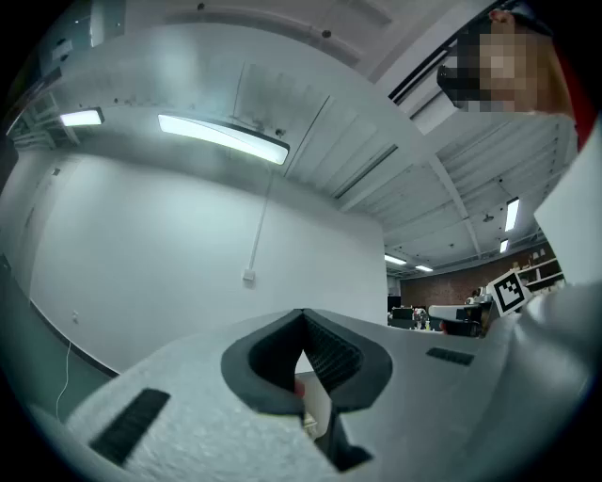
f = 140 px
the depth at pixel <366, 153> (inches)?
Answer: About 52.5 inches.
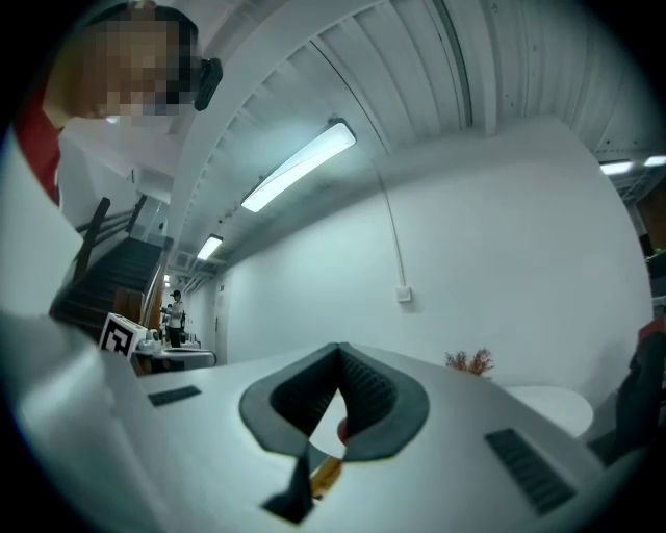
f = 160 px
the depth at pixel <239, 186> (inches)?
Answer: About 62.8 inches.
